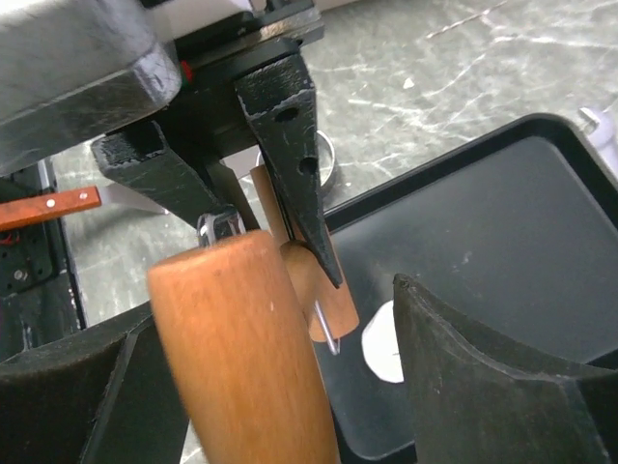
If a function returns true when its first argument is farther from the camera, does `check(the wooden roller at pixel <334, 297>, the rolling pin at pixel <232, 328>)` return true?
Yes.
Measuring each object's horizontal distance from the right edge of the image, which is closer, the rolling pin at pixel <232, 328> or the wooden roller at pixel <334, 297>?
The wooden roller.
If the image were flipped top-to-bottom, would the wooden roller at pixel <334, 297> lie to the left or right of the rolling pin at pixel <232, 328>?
Right.
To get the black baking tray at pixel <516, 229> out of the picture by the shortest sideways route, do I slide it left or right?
Right.
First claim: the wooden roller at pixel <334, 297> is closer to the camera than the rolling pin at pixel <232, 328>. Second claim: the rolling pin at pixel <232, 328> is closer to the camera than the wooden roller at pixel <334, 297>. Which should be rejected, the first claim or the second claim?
The first claim.
